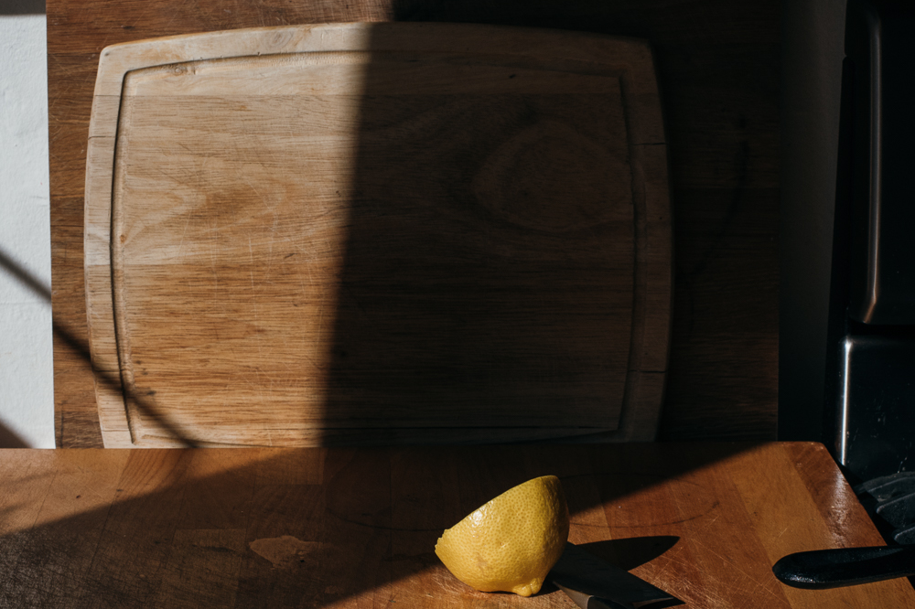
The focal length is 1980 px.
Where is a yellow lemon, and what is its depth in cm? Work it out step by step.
Location: (508, 540)
Endpoints: (453, 575), (565, 500)
Size in the image = √((565 − 453)² + (575 − 500)²) = 135 px
Actual size ≈ 7.1 cm
Distance = focal length × actual size ÷ size in the image = 1980 × 7.1 ÷ 135 = 104.1 cm
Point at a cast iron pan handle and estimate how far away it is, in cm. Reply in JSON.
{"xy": [899, 559], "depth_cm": 94.1}
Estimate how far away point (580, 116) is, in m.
1.275
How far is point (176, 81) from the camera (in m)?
1.284
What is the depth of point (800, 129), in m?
1.359
